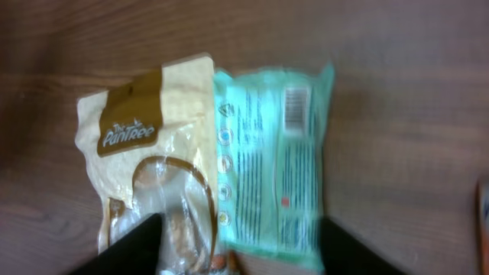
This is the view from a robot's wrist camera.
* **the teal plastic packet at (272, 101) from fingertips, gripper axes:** 18 mm to the right, 28 mm up and 72 mm forward
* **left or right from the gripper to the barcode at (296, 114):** right
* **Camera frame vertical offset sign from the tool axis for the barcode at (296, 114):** up
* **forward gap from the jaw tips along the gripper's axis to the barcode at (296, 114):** 67 mm
